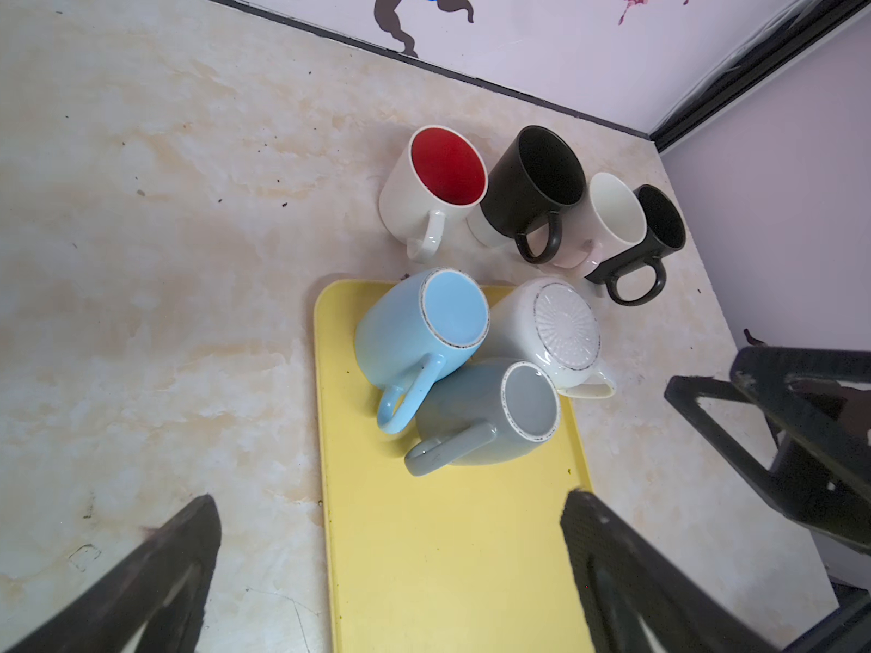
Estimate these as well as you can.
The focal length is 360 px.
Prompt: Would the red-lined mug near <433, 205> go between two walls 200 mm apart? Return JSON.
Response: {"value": true}

